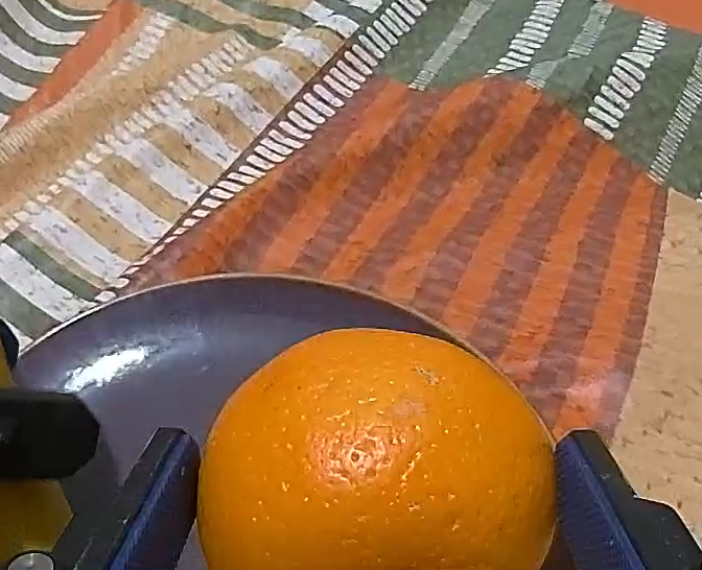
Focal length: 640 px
**Question:** Measure the straight-line distance from point [231, 437] to point [95, 256]. [cm] Round it.
**Answer:** About 16 centimetres

**Question:** What's the depth of point [229, 34] in this frame? [cm] Round it.
**Answer:** About 36 centimetres

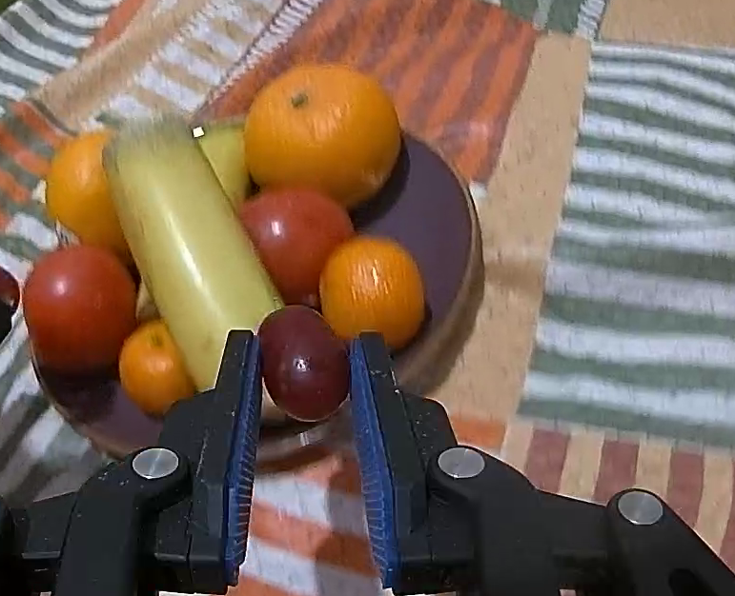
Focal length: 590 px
**Question:** Measure the straight-line distance from point [263, 543] to point [500, 260]. [cm] Round it.
**Answer:** About 13 centimetres

**Question:** What's the depth of point [670, 299] in this frame? [cm] Round it.
**Answer:** About 21 centimetres

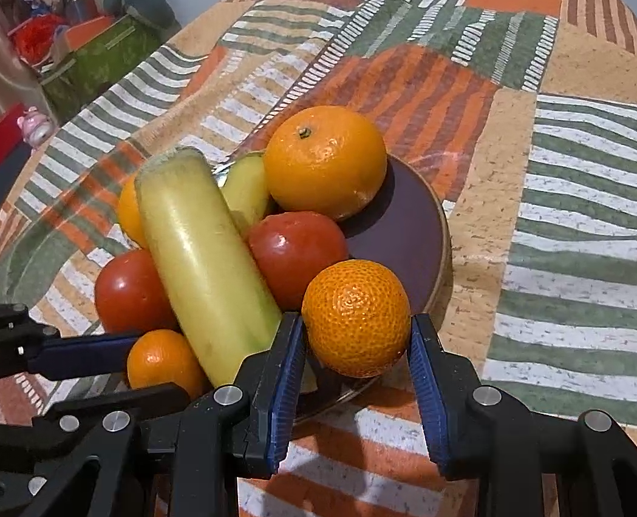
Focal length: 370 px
**Question:** Measure the straight-line distance from point [94, 158] to point [310, 369]. [cm] Round it.
**Answer:** About 36 centimetres

**Question:** What's the depth of point [310, 369] in this frame? [cm] Round it.
**Answer:** About 13 centimetres

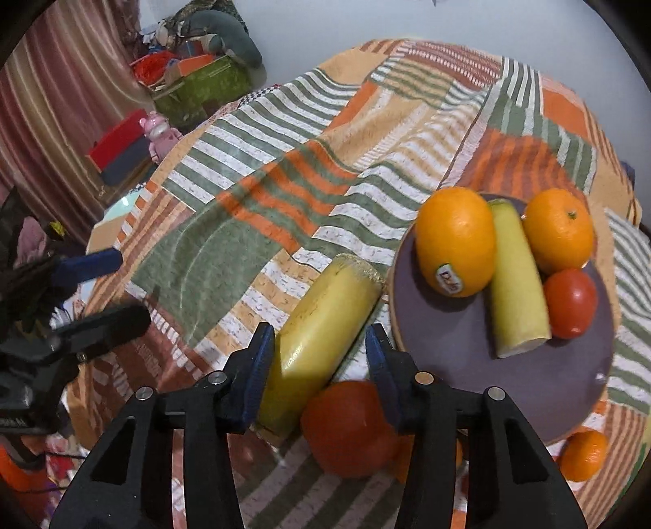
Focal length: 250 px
**Question:** Measure the straight-line distance from point [387, 159] to point [315, 160]. [cm] Round it.
**Answer:** About 7 centimetres

**Question:** What's the depth of point [527, 283] in this frame? [cm] Round it.
**Answer:** About 11 centimetres

